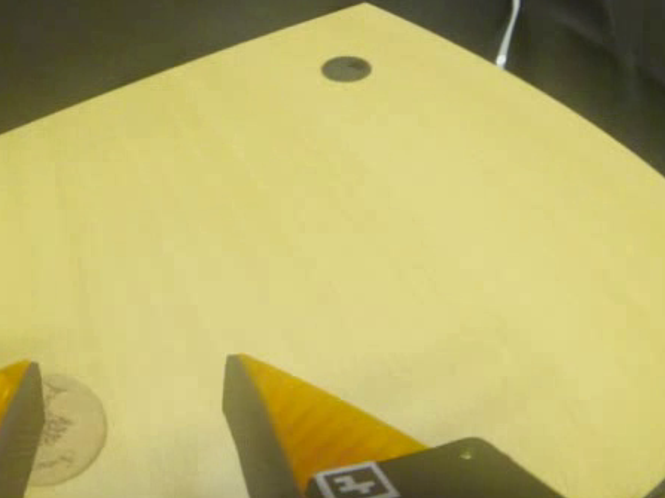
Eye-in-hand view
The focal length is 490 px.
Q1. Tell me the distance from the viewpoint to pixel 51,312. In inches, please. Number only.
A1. 10.9

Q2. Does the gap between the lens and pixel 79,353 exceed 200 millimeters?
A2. Yes.

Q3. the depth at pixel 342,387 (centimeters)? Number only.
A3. 25.5

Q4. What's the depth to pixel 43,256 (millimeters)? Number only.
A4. 313

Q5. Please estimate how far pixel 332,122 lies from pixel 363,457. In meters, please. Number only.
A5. 0.355

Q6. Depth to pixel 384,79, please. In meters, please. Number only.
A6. 0.454

